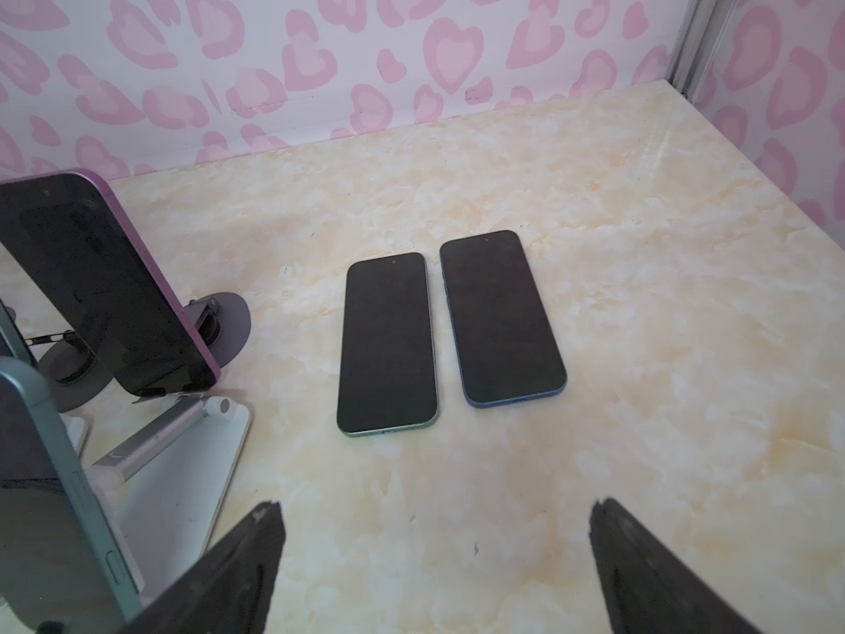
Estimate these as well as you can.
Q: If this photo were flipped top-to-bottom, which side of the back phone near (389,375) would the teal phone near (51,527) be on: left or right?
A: left
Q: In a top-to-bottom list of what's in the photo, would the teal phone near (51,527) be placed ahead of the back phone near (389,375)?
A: no
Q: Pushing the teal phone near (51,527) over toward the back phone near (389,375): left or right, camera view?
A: right
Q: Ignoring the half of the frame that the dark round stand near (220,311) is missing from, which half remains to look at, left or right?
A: left
